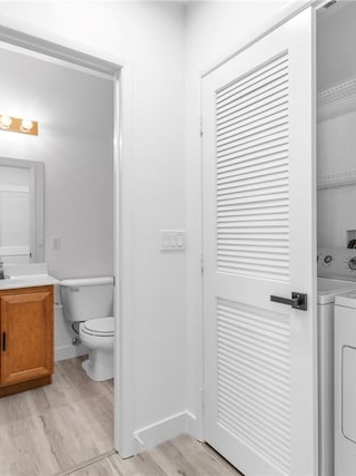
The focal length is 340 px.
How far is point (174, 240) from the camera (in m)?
2.015
